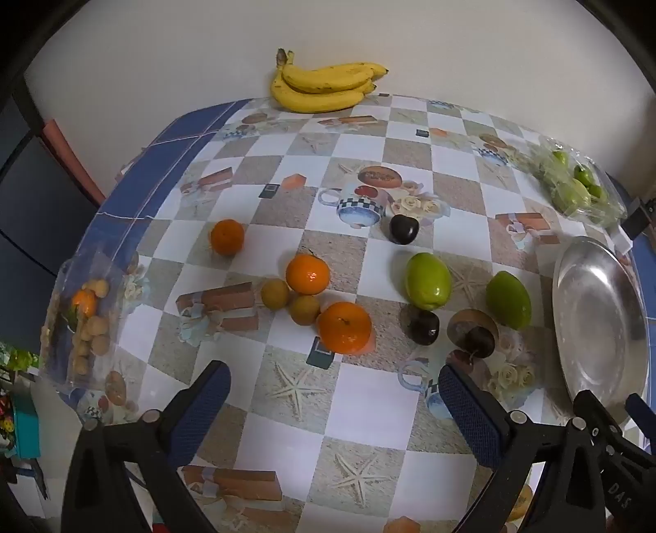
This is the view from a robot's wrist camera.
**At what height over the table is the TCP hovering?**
7.1 centimetres

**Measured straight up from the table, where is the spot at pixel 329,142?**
0.0 centimetres

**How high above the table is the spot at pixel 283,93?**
4.0 centimetres

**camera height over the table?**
20.3 centimetres

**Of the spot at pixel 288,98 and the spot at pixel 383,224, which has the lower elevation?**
the spot at pixel 383,224

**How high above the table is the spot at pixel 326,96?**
2.9 centimetres

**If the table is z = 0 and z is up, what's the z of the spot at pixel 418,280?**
2.9 centimetres

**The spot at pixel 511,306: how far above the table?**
2.3 centimetres

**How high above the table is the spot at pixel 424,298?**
2.5 centimetres

